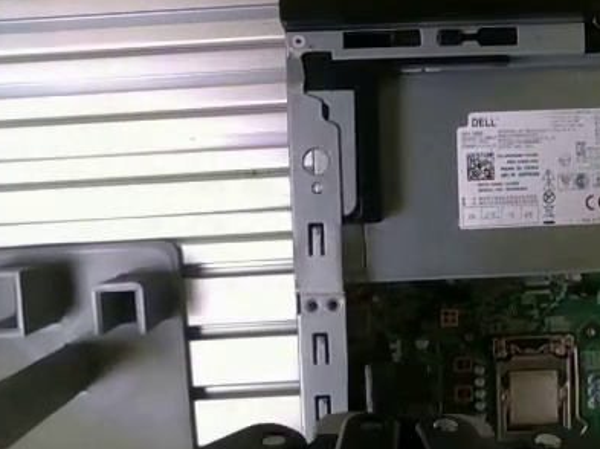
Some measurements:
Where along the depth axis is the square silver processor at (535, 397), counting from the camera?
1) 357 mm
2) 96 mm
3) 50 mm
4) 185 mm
1)
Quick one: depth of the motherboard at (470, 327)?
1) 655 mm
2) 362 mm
2)
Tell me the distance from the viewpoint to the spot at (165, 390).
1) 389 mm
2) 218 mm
1)
